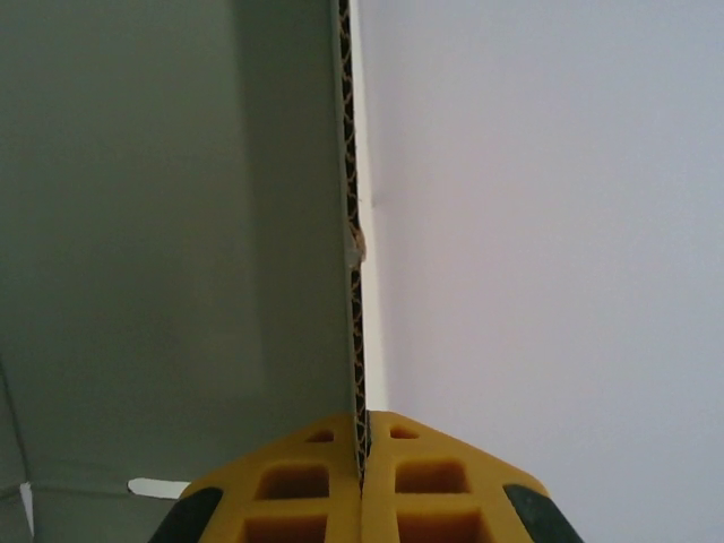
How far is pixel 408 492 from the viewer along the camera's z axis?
73 mm

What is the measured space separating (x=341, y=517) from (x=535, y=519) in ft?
0.082

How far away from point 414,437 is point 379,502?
0.020 meters

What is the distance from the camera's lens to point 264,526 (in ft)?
0.198

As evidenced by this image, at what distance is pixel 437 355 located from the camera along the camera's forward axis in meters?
0.333

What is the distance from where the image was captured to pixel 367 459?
7.2 cm

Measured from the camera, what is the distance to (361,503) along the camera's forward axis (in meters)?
0.061

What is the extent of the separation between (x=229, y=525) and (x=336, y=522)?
14mm

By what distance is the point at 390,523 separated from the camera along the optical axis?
0.056 metres

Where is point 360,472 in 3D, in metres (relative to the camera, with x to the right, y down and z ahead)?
(-0.001, 0.031, 0.068)

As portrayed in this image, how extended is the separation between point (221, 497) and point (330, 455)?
0.061ft

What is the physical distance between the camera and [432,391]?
34.3cm

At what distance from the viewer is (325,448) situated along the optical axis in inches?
2.99

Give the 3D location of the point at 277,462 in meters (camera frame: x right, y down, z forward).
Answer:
(-0.014, 0.031, 0.072)
